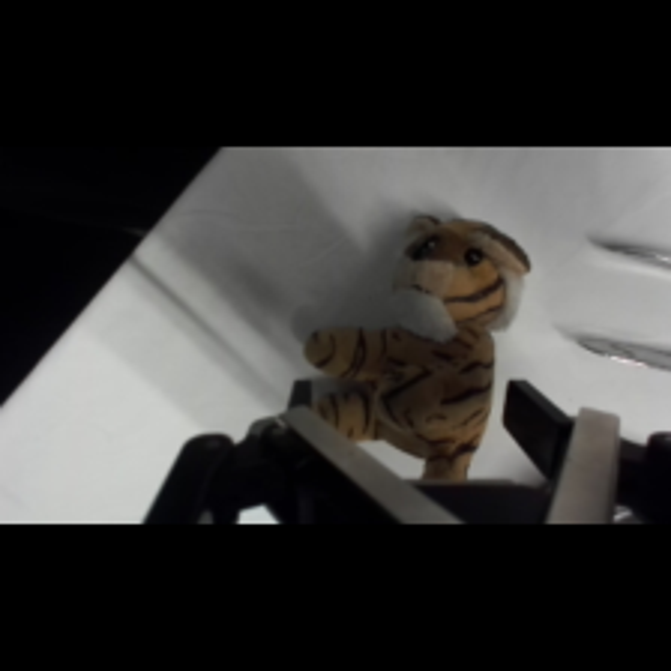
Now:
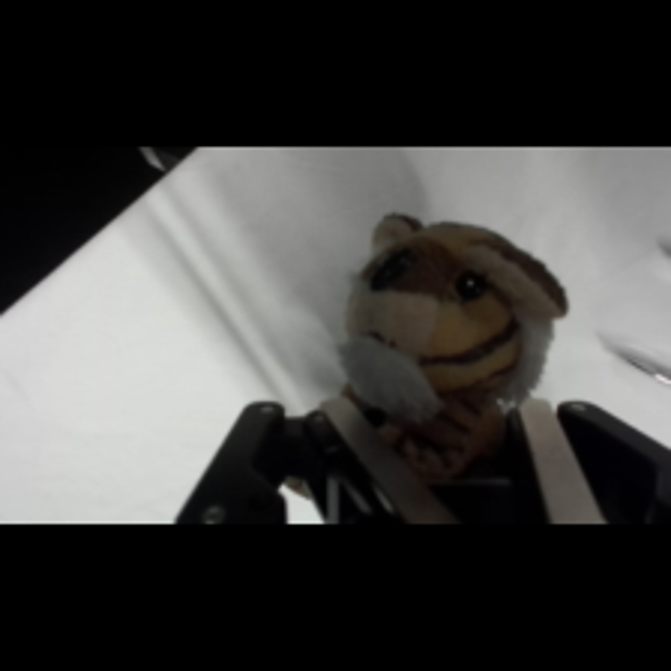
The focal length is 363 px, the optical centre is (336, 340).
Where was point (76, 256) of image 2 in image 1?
[47, 358]
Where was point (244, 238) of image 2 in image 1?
[211, 308]
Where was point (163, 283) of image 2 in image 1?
[140, 365]
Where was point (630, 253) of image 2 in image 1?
[566, 250]
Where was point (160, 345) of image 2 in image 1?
[151, 425]
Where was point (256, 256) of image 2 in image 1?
[226, 322]
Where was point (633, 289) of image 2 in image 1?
[576, 280]
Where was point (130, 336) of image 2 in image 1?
[119, 423]
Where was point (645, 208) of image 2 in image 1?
[569, 209]
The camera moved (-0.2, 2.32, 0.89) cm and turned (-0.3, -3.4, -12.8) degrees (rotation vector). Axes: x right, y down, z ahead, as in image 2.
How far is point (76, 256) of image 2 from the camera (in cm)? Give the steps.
Match in image 1: (47, 358)
Lens distortion: small
Without the rotation = (47, 358) rotated by (0.3, 3.4, 12.8) degrees = (84, 296)
Parallax in y = 296 − 256 = 40 px
Pixels from centre = 296 − 340 = -44 px
Depth = (focal length × move down − pixels from centre × move ahead) ÷ parallax = (363 × 2.32 − (-44) × 0.89) ÷ 40 = (842.16 − (-39.16)) ÷ 40 = 881.32 ÷ 40 = 22.0 cm
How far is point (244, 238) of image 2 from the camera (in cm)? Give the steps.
Match in image 1: (211, 308)
Lens distortion: small
Without the rotation = (211, 308) rotated by (0.3, 3.4, 12.8) degrees = (245, 283)
Parallax in y = 283 − 238 = 45 px
Pixels from centre = 283 − 340 = -57 px
Depth = (focal length × move down − pixels from centre × move ahead) ÷ parallax = (363 × 2.32 − (-57) × 0.89) ÷ 45 = (842.16 − (-50.73)) ÷ 45 = 892.89 ÷ 45 = 19.8 cm
